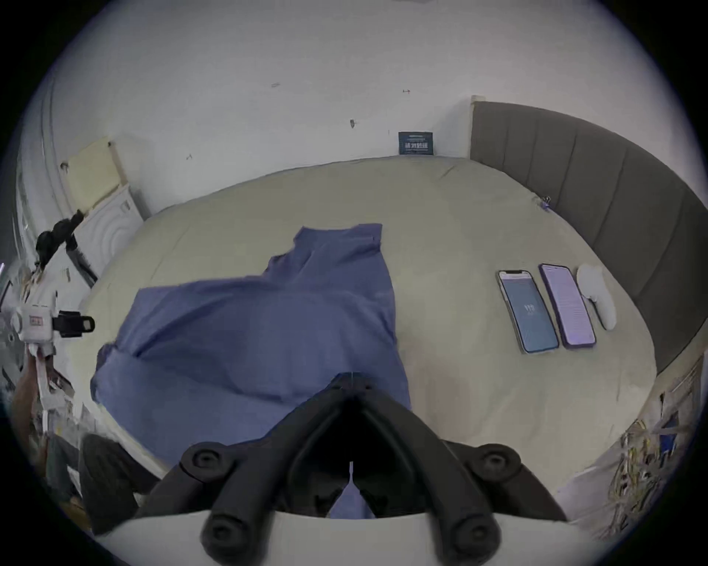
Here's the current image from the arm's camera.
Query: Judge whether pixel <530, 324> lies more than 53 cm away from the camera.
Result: no
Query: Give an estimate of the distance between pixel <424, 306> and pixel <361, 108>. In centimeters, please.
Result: 97.0 cm
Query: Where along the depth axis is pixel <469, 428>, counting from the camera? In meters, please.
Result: 0.161 m
